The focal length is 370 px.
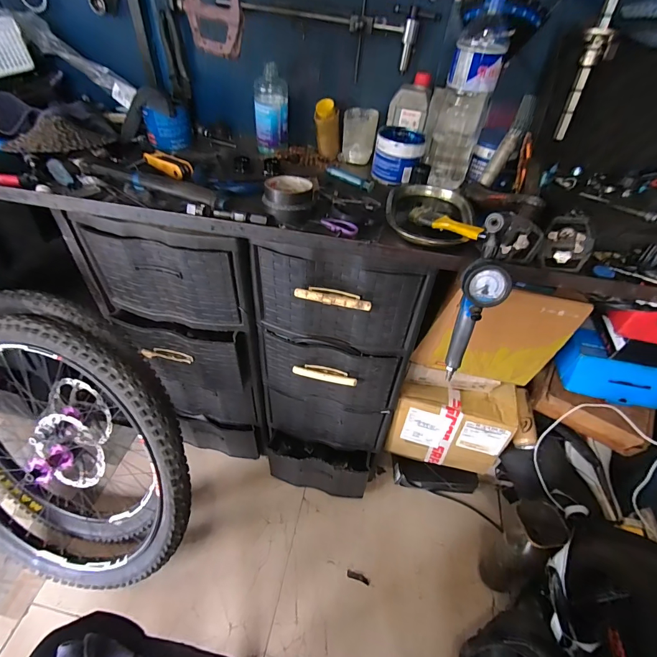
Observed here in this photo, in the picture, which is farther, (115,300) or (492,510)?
(492,510)

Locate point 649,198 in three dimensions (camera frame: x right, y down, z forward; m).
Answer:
(0.596, -0.242, 0.684)

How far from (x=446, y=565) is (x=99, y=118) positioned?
1381mm

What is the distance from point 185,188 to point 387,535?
3.378 ft

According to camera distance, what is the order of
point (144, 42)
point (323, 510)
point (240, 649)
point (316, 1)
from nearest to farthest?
point (316, 1) < point (144, 42) < point (240, 649) < point (323, 510)

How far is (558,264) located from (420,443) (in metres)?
0.588

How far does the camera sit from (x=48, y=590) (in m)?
0.923

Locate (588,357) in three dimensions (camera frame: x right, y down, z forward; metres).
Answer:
(0.571, 0.064, 0.810)

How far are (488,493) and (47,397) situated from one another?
1.298 metres

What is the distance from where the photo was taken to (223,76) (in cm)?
83.2

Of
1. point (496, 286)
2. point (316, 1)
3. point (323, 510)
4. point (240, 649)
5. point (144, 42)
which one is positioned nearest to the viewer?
point (496, 286)

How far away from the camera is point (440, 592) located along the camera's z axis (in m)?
0.978

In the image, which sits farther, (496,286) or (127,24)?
(127,24)

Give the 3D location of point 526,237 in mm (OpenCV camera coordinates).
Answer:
(298, -137, 555)

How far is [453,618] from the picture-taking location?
0.943 metres

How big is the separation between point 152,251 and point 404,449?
81.2cm

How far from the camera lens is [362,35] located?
69.8 cm

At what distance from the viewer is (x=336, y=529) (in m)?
1.074

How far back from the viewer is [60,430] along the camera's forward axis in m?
0.880

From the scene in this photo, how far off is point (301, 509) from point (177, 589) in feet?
1.202

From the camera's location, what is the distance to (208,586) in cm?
94.9

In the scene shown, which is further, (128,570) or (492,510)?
(492,510)

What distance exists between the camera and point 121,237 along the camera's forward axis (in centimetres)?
67.0
